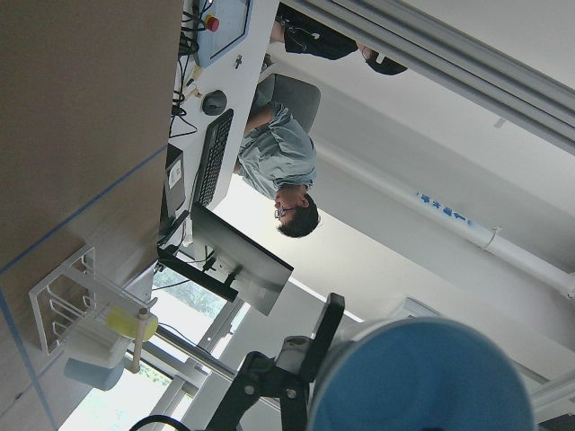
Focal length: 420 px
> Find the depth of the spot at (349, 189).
259.3cm
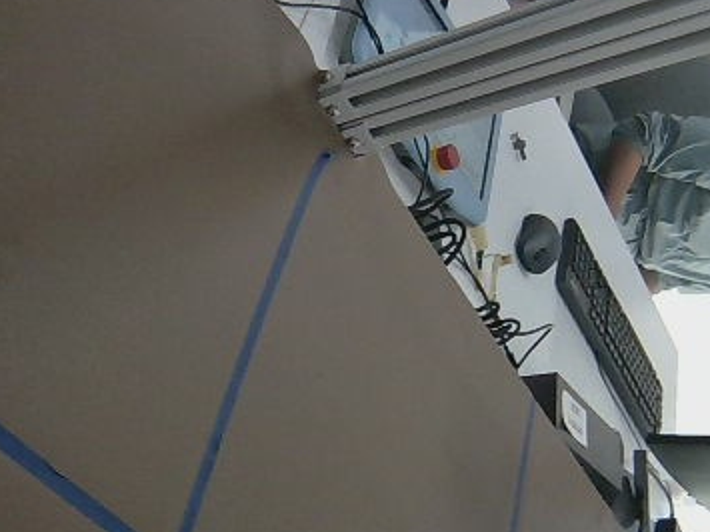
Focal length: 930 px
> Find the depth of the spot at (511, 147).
133.9cm
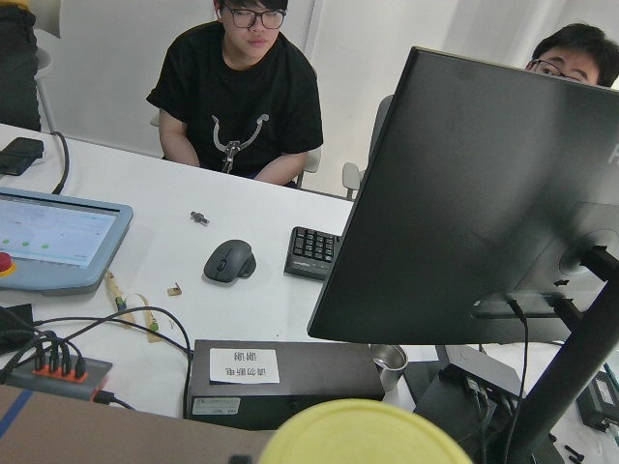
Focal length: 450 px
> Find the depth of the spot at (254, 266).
77.1cm
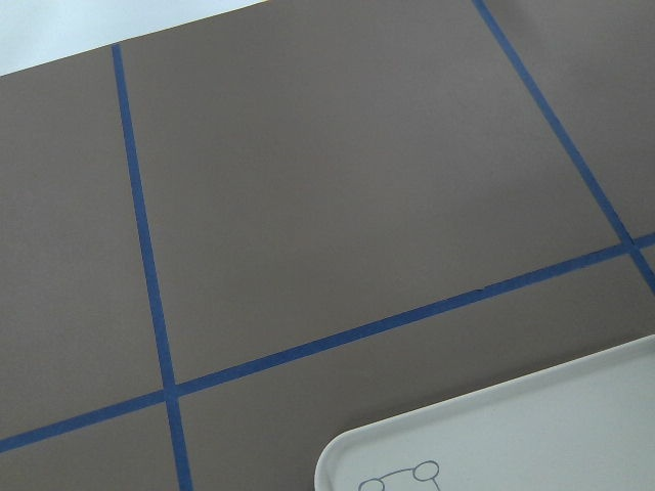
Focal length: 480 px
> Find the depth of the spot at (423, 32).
51.2cm
